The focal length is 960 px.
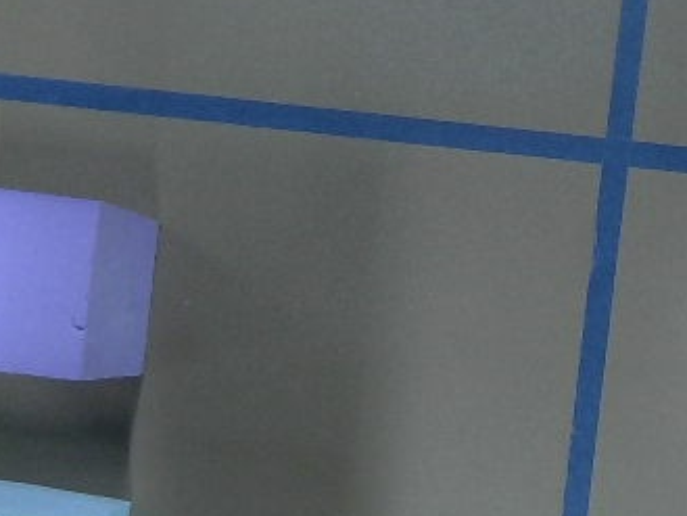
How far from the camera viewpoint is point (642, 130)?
1.215 feet

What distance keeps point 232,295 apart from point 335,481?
0.274 feet

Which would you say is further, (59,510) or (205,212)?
(205,212)

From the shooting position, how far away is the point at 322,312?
382 millimetres

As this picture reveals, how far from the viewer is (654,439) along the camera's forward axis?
1.183ft

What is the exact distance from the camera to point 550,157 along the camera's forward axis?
374mm

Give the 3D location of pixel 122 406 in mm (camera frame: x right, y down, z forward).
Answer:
(-87, 59, 390)

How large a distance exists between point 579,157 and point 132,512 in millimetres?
225

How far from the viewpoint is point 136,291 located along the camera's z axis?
1.226ft

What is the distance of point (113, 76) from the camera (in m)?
0.400

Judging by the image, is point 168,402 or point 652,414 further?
point 168,402

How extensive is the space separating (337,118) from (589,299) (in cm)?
12.2

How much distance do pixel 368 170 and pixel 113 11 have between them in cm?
11.8

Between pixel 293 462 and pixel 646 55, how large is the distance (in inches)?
8.30

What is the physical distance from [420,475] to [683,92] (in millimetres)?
181

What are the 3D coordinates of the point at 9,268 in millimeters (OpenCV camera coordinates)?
(-110, 4, 335)

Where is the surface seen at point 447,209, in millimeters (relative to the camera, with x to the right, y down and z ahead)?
(41, -19, 378)

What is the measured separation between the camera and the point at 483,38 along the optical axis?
381 mm

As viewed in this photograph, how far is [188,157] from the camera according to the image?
0.393 meters

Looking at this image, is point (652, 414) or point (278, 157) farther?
point (278, 157)

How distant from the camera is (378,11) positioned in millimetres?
387
